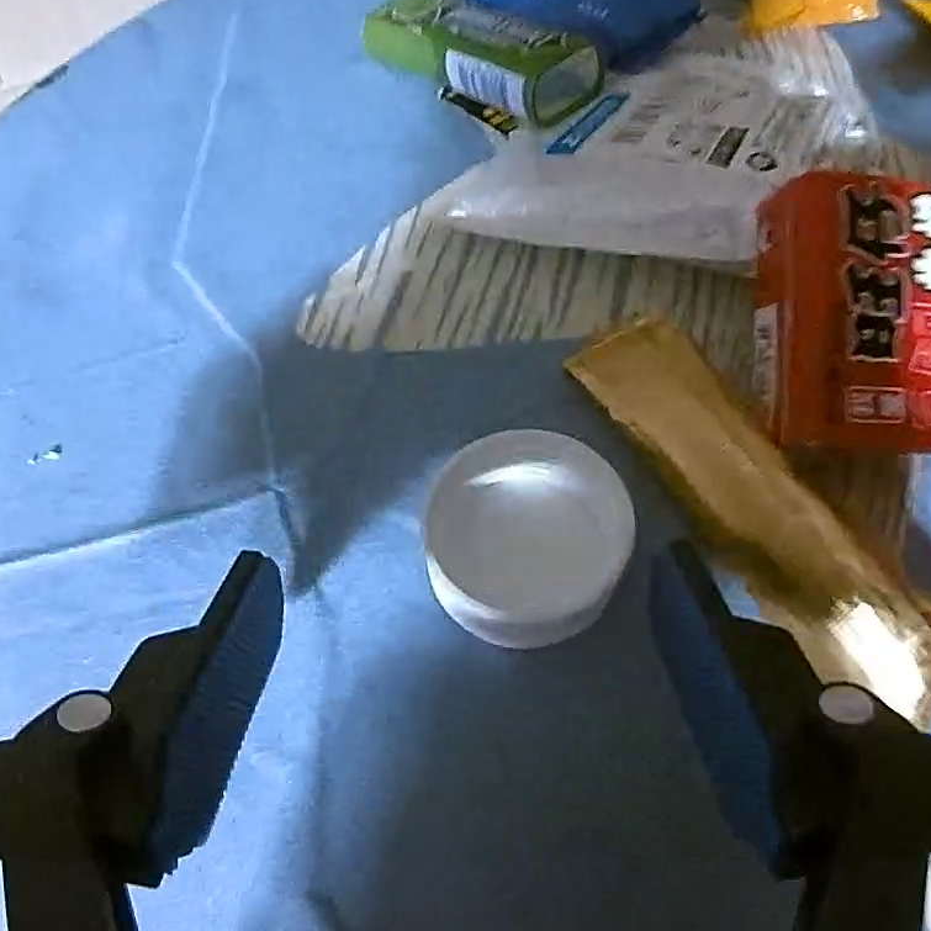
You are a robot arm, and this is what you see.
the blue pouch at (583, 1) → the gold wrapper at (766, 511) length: 170 mm.
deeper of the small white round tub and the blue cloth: The blue cloth.
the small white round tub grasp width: 36 mm.
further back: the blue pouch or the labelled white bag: The blue pouch.
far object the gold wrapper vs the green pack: The green pack.
